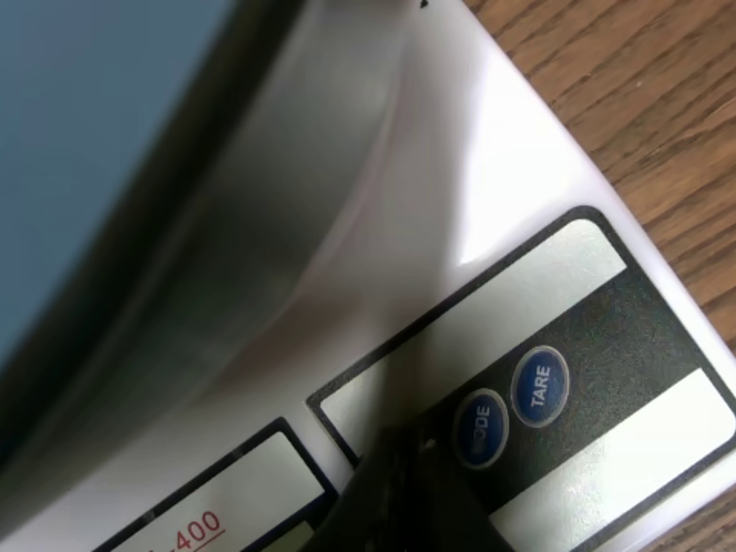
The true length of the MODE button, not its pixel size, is 0.6 inches.
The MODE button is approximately 0.4 inches in width.
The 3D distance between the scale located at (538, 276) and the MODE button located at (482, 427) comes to 1.2 inches.
